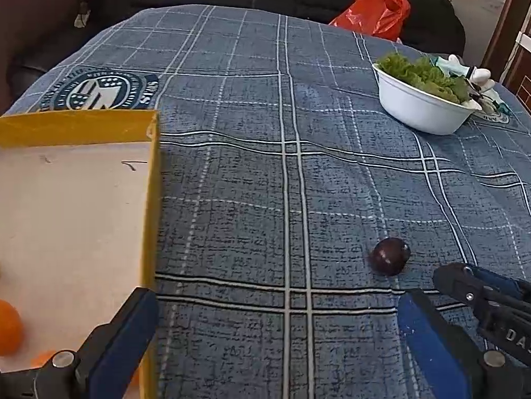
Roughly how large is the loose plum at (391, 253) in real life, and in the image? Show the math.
Real span ≈ 3.0 cm
Edges: (378, 274), (401, 239)
Span in the image = sqrt((401 - 378)^2 + (274 - 239)^2) = 42 px
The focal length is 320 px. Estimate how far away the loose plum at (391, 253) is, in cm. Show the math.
Depth = focal length * real span / span in the image = 320 * 3.0 / 42 = 22.9 cm
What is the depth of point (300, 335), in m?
0.187
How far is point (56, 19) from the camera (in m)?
1.047
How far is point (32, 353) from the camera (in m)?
0.135
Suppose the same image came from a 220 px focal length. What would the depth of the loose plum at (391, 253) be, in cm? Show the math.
Depth = focal length * real span / span in the image = 220 * 3.0 / 42 = 15.7 cm
